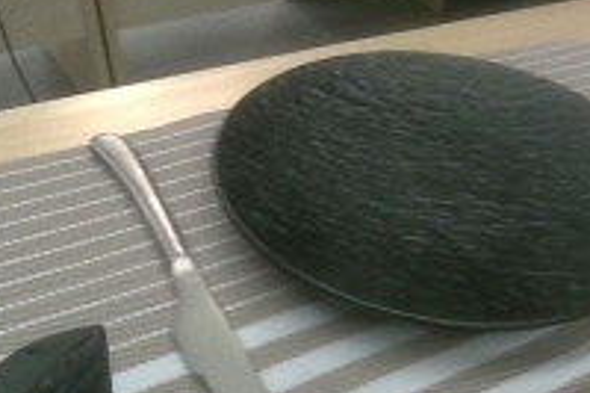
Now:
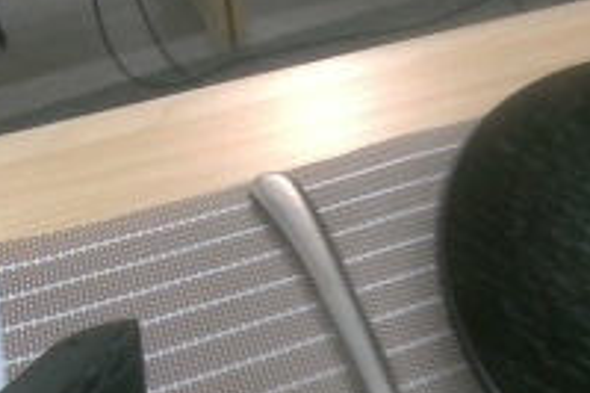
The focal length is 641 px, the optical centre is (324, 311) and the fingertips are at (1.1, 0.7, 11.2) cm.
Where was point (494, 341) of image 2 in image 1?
[245, 203]
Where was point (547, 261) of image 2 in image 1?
[293, 169]
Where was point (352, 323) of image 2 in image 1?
[159, 217]
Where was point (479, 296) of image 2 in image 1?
[239, 183]
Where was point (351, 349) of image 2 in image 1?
[156, 231]
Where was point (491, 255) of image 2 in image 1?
[251, 163]
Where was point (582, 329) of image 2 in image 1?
[312, 203]
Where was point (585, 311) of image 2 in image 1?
[316, 195]
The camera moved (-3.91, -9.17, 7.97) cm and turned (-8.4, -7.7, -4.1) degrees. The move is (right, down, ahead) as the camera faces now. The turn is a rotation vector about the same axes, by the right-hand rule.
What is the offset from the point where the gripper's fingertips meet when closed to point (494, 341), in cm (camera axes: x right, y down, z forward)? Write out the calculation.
In image 1: (245, 203)
Lens distortion: small
Corrected for the turn = (245, 203) rotated by (8.4, 7.7, 4.1) degrees = (342, 102)
Disparity in y = 102 - 341 = -239 px
Pixels from centre = 102 - 311 = -209 px
Depth = (focal length · move down - pixels from centre · move ahead) / disparity = (641 · (-9.17) - (-209) · 7.97) / (-239) = (-5877.97 - (-1665.73)) / (-239) = -4212.24 / (-239) = 17.6 cm
Right of the camera = (x - centre x) · depth / focal length = (494 - 324) · 17.6 / 641 = 4.7 cm
Down from the camera = (y - centre y) · depth / focal length = (341 - 311) · 17.6 / 641 = 0.8 cm
Offset = (right, down, depth) - fingertips = (4.7, 0.8, 17.6) - (1.1, 0.7, 11.2) = (3.6, 0.1, 6.4) cm
Between the fingers? no
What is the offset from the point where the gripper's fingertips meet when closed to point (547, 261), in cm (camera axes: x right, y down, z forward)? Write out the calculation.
In image 1: (293, 169)
Lens distortion: small
Corrected for the turn = (293, 169) rotated by (8.4, 7.7, 4.1) degrees = (394, 67)
Disparity in y = 67 - 261 = -194 px
Pixels from centre = 67 - 311 = -244 px
Depth = (focal length · move down - pixels from centre · move ahead) / disparity = (641 · (-9.17) - (-244) · 7.97) / (-194) = (-5877.97 - (-1944.68)) / (-194) = -3933.29 / (-194) = 20.3 cm
Right of the camera = (x - centre x) · depth / focal length = (547 - 324) · 20.3 / 641 = 7.1 cm
Down from the camera = (y - centre y) · depth / focal length = (261 - 311) · 20.3 / 641 = -1.6 cm
Offset = (right, down, depth) - fingertips = (7.1, -1.6, 20.3) - (1.1, 0.7, 11.2) = (6.0, -2.3, 9.1) cm
Between the fingers? no
